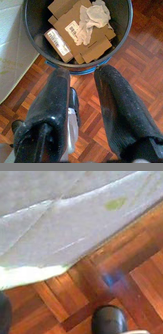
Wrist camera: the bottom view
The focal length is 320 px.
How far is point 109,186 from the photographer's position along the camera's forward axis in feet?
0.623

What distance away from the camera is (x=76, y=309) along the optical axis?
2.200 feet

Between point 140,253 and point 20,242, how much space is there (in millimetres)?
496

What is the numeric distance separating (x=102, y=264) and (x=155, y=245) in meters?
0.118

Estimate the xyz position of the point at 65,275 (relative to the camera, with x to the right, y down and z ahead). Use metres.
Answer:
(-0.034, 0.049, 0.668)

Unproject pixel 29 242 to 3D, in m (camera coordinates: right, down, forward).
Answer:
(-0.035, -0.006, 0.214)

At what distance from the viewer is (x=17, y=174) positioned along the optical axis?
0.116m

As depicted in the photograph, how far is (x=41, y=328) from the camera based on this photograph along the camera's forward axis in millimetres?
668

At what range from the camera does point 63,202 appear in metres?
0.171

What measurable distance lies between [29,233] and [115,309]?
0.485m

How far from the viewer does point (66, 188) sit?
0.153 metres

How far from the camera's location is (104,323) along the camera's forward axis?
24.68 inches

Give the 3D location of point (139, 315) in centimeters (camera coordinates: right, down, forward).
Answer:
(12.3, 13.5, 67.3)

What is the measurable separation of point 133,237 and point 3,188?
22.28 inches

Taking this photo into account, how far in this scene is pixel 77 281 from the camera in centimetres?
67.0

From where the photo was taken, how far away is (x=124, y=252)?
67.0 cm
